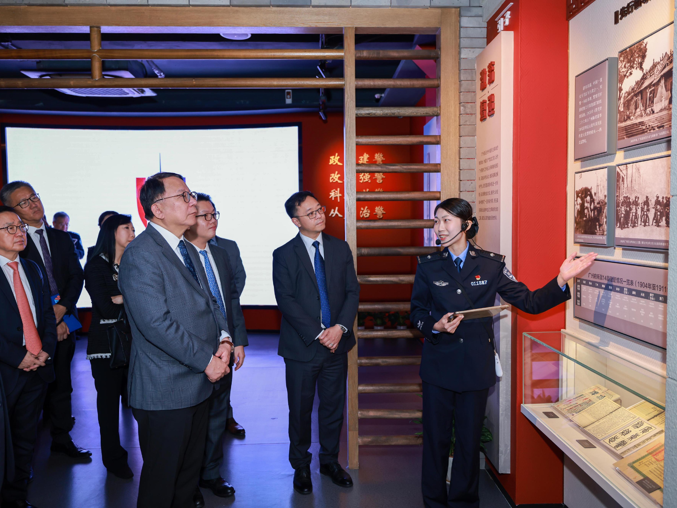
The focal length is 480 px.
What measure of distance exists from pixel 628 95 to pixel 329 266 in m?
1.95

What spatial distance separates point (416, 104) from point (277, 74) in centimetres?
226

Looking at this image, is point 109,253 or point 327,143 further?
point 327,143

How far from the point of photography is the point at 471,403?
2724 mm

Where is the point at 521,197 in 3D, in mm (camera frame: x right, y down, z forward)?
(1121, -349, 2918)

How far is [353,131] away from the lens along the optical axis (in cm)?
353

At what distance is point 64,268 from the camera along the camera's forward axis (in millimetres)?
3892

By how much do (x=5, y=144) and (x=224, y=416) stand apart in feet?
22.7

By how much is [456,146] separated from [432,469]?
2206mm

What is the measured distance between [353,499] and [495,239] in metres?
1.94

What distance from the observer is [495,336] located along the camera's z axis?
10.5 feet

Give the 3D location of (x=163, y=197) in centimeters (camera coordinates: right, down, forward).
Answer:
(-85, -27, 235)

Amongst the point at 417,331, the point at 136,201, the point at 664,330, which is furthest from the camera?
the point at 136,201

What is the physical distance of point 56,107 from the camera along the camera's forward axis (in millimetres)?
7384

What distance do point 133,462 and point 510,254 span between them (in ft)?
10.4

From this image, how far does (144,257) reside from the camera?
7.27 ft

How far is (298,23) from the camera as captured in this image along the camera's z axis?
3.46 meters

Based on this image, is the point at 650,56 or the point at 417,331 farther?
the point at 417,331

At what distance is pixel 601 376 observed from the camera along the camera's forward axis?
1.89 meters

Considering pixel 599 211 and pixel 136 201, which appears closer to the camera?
pixel 599 211

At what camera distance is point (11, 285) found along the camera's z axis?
2.90 m

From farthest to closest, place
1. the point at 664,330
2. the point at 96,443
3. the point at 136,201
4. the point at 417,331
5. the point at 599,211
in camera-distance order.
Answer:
the point at 136,201 > the point at 96,443 > the point at 417,331 > the point at 599,211 > the point at 664,330

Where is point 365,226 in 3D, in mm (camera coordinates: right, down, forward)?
(203, -204, 3619)
